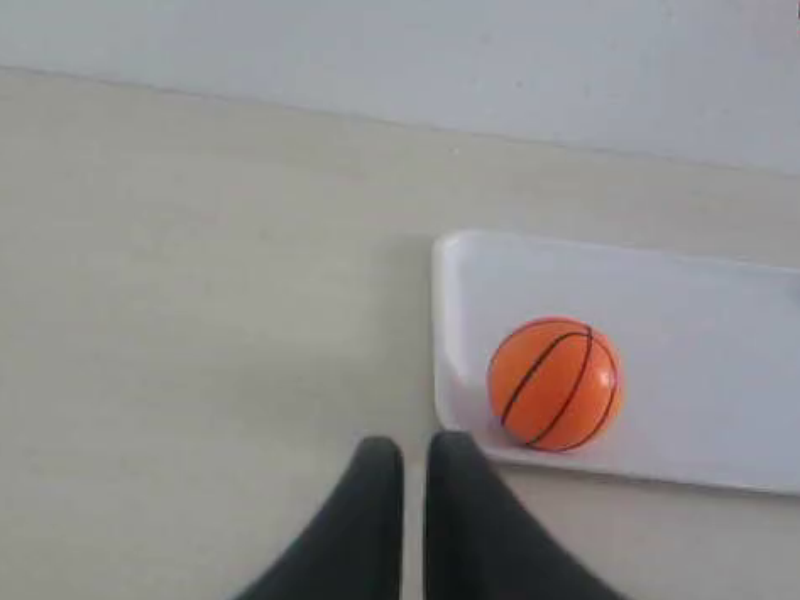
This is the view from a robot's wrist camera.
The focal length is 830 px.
Side of the orange ball at pixel (553, 382) with respect to the end effector: left or right? Use a full sentence. Answer: To grasp the orange ball at pixel (553, 382), the jaws have to slide right.
distance left right from fingers to the white tray at pixel (723, 367)? I need it in inches. Use a full sentence. Answer: In the left-right direction, the white tray at pixel (723, 367) is displaced from the claw by 6.5 inches right.
Depth to the orange ball at pixel (553, 382), please. I need it in inches. Use a full sentence. Answer: The orange ball at pixel (553, 382) lies at roughly 13.5 inches from the camera.
Distance the end effector must still advance to draw level with the white tray at pixel (723, 367)? I need it in inches. Use a full sentence. Answer: The remaining forward travel before the fingers are even with the white tray at pixel (723, 367) is 12.2 inches.
